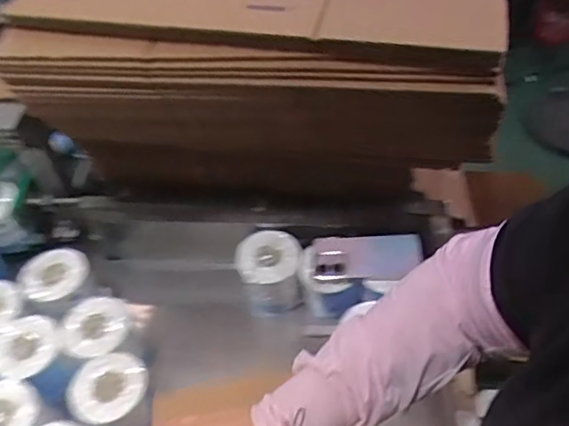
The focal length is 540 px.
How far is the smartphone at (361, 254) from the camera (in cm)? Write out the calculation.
Opposite edges: (313, 261), (423, 257)
Actual size across the line of sight ~ 17.7 cm
Size in the image = sqrt((423 - 313)**2 + (261 - 257)**2) = 110 px
Depth = focal length * actual size / size in the image = 540 * 17.7 / 110 = 86.9 cm
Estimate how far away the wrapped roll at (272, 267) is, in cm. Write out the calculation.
Opposite edges: (267, 230), (268, 316)
Actual size across the line of sight ~ 14.9 cm
Size in the image = sqrt((268 - 267)**2 + (316 - 230)**2) = 86 px
Depth = focal length * actual size / size in the image = 540 * 14.9 / 86 = 93.6 cm
